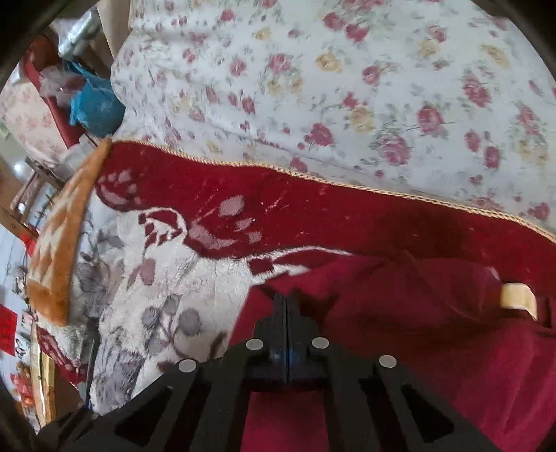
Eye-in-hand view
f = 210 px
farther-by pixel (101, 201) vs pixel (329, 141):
7 cm.
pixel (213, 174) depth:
28 cm.
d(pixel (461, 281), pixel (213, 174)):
31 cm.
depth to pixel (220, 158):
29 cm.
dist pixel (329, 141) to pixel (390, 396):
21 cm.
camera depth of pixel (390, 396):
5 cm.
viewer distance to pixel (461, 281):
10 cm.
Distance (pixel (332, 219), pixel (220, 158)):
20 cm.
